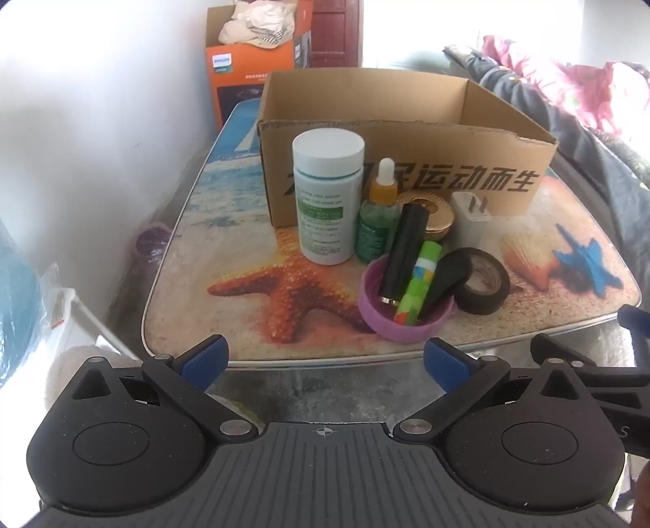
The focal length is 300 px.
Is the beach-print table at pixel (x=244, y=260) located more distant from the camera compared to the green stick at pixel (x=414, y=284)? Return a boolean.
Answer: True
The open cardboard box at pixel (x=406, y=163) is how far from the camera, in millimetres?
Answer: 246 mm
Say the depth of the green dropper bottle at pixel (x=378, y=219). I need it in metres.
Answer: 0.224 m
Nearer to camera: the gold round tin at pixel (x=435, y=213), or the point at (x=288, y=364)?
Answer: The point at (x=288, y=364)
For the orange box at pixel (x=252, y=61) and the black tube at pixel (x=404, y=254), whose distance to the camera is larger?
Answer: The orange box
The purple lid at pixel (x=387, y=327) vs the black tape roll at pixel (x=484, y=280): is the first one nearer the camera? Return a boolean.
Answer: True
